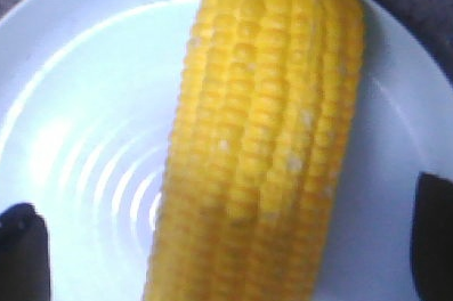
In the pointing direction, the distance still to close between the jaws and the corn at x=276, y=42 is four centimetres.
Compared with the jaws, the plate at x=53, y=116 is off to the left.
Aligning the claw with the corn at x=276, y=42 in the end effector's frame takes one centimetre to the right and three centimetres up.
